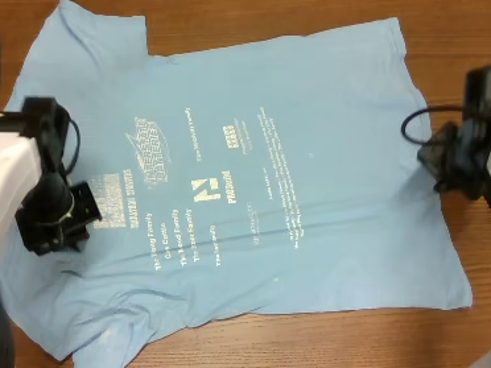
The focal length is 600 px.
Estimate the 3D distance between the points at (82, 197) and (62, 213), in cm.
5.2
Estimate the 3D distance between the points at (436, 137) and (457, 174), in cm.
6.6
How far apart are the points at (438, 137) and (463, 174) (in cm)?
7.5
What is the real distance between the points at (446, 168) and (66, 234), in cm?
50.4
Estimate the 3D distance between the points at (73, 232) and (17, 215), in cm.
7.5
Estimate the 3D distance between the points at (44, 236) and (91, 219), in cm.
6.2
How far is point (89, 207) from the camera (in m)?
0.769
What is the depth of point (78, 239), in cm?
77.5
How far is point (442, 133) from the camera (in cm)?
82.5
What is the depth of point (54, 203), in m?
0.714
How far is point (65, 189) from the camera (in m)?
0.727
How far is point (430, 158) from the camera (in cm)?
82.2
